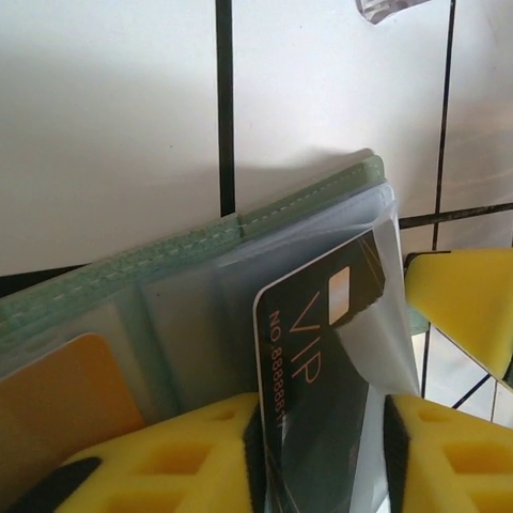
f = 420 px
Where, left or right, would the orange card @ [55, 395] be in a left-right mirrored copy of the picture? right
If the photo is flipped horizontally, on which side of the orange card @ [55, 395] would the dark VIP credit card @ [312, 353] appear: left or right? left
